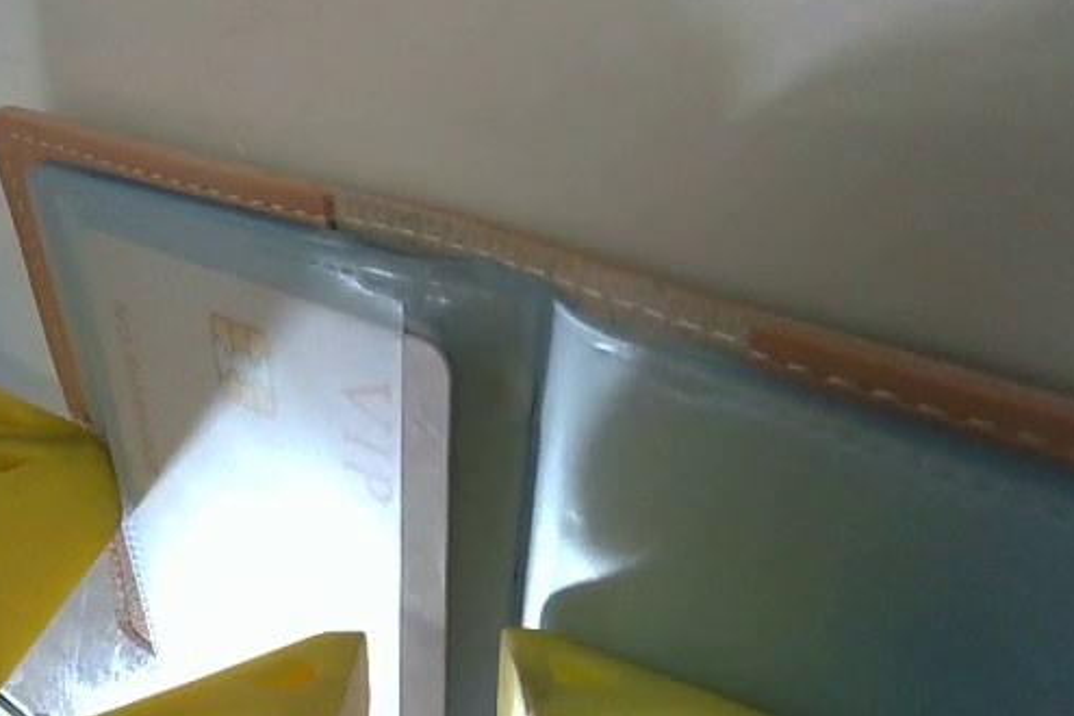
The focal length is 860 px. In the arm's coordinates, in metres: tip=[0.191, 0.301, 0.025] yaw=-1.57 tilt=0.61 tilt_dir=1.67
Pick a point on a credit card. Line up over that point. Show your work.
Credit card: pixel (298, 478)
Where the gripper would land: (459, 645)
Gap right in the image ≈ -0.024 m
Gap up in the image ≈ 0.013 m
Image right, in the arm's axes = (cos(yaw), sin(yaw)) = (cos(-1.57), sin(-1.57)) = (0.001, -1.000)
Image up, in the arm's axes = (-sin(yaw), cos(yaw)) = (1.000, 0.001)
Move = gap right × image right + gap up × image up = -0.024 × (0.001, -1.000) + 0.013 × (1.000, 0.001) = (0.013, 0.024) m
Goal = tip + move = (0.191, 0.301) + (0.013, 0.024) = (0.204, 0.325) m
Length of the move = √(0.013² + 0.024²) = 0.027 m
Lined up before moving (within 0.02 m)? 0.027 ≥ 0.02, so no
